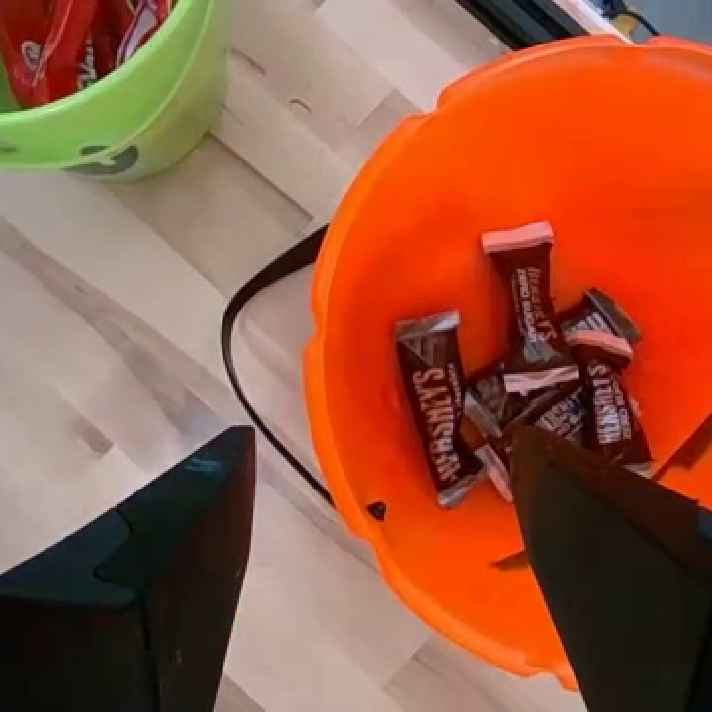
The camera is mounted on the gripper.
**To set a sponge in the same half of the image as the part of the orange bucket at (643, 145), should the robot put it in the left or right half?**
right

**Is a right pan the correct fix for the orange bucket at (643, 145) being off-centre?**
yes

